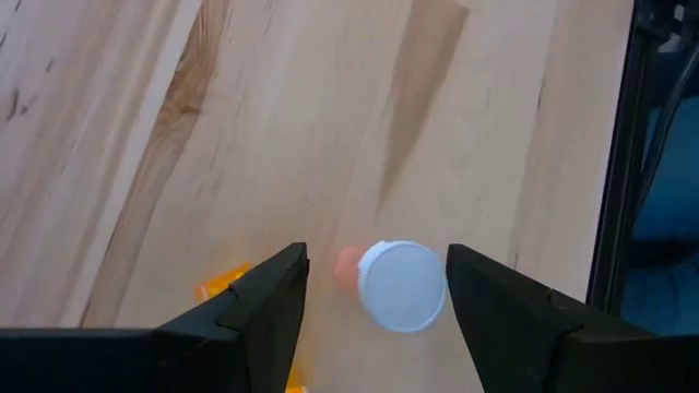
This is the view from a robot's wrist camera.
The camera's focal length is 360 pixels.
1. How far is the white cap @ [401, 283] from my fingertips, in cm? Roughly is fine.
2 cm.
